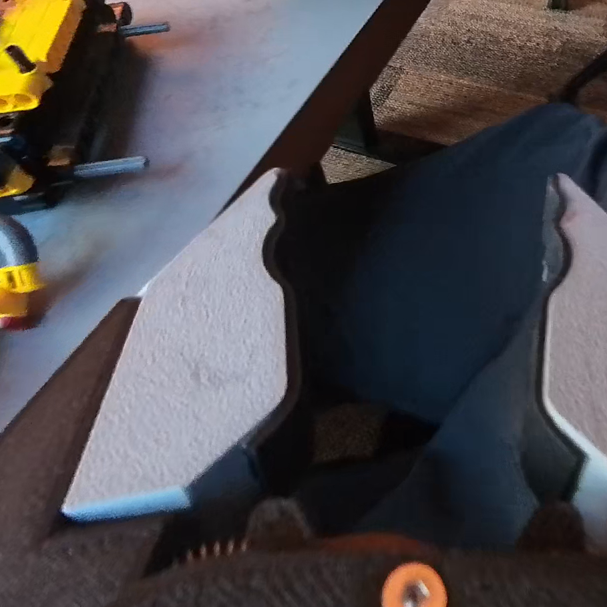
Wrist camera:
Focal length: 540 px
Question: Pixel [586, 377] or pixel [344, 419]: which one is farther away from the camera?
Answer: pixel [344, 419]

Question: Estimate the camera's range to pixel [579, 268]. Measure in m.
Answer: around 0.088 m

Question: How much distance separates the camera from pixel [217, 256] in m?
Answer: around 0.105 m

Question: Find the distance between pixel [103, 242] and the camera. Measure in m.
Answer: around 0.196 m

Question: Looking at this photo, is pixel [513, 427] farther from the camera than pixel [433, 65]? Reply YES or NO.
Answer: NO

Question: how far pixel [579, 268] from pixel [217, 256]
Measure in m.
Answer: around 0.066 m

